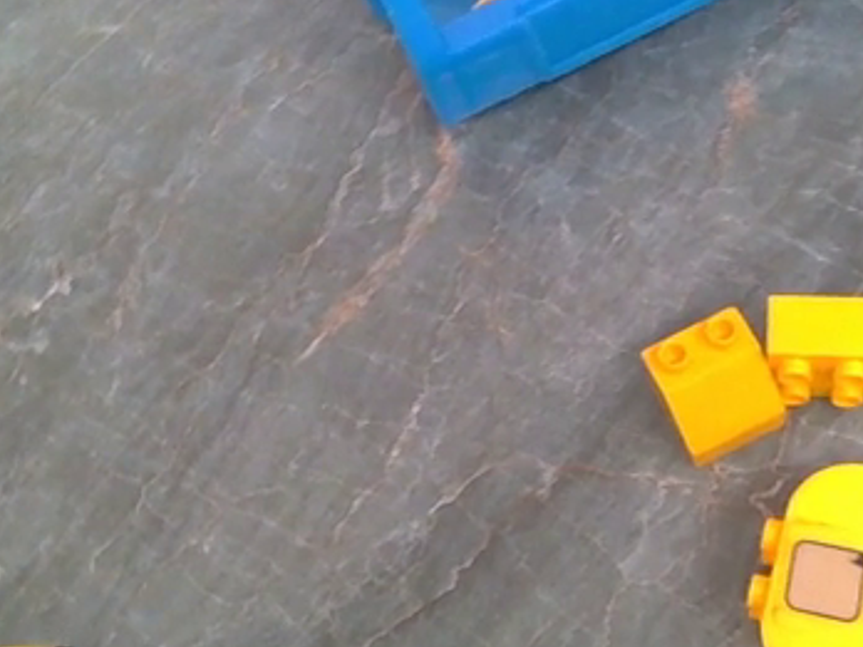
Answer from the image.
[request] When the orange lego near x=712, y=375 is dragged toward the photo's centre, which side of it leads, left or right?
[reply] Left.
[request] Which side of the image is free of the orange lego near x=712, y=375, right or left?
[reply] Left.
